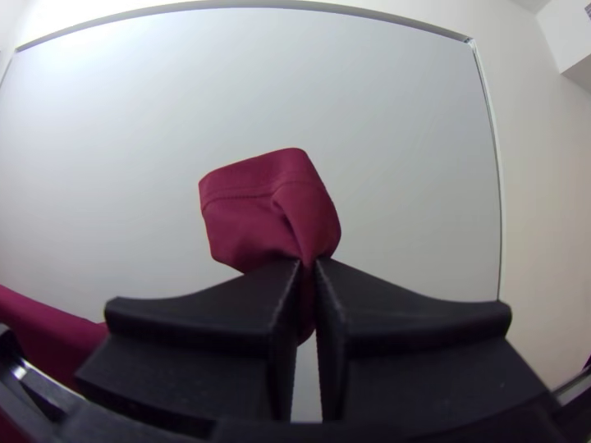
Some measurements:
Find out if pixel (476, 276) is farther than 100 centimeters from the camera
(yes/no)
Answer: No
